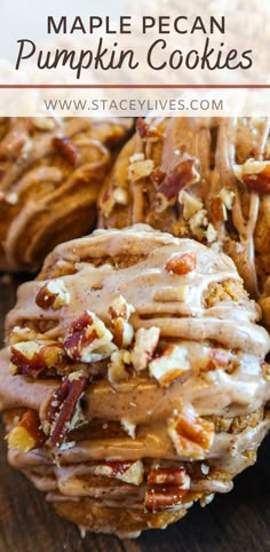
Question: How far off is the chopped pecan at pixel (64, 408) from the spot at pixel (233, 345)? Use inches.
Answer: Just about 1.7 inches.

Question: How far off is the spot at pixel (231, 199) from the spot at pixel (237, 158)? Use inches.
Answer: Just about 0.5 inches.

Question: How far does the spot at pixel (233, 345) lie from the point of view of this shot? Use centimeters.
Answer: The spot at pixel (233, 345) sits about 25.5 centimeters away.

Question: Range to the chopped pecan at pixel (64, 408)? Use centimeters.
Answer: It's 25.6 centimeters away.

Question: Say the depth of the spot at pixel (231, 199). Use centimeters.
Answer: 28.6 centimeters from the camera.

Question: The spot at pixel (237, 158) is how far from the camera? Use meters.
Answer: The depth is 0.291 meters.

